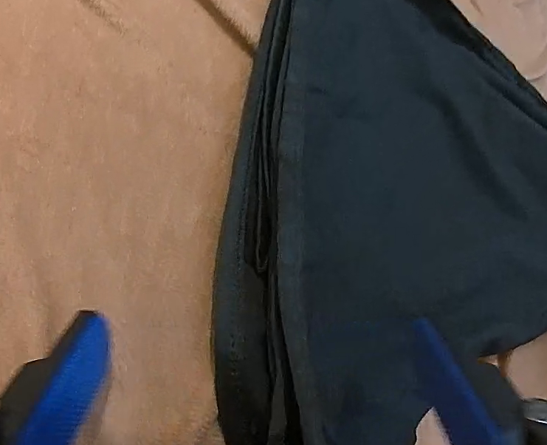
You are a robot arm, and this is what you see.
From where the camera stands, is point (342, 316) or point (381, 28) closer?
point (342, 316)

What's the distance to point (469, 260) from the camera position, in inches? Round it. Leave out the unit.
9

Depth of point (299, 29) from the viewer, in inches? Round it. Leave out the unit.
7

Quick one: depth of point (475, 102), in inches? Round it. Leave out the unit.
10

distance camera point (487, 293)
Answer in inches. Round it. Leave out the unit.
9

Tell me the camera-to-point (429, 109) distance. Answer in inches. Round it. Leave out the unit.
9

